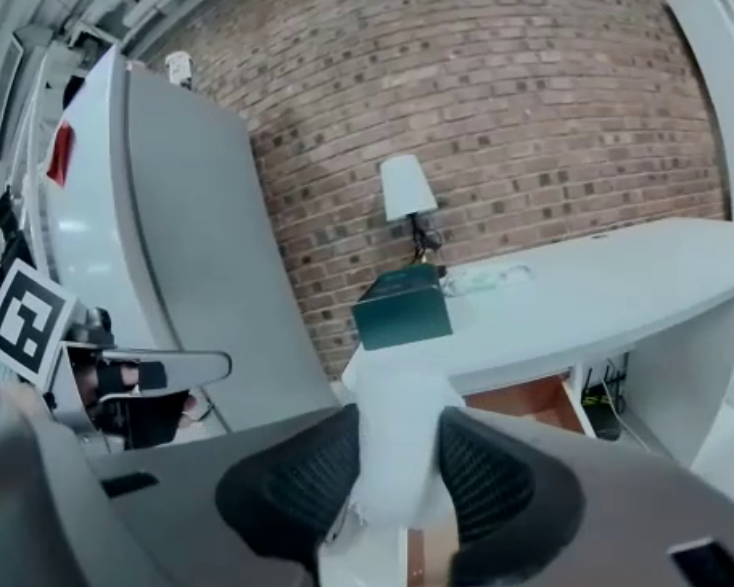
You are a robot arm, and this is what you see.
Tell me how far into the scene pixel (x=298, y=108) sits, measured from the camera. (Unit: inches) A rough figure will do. 32 in.
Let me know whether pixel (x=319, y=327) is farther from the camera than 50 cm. Yes.
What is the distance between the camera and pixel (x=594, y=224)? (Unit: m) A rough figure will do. 0.69 m.
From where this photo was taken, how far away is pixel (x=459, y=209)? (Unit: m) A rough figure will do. 0.80 m.
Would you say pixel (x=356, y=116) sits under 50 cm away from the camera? No.
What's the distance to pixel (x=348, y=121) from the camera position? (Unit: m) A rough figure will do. 0.79 m.
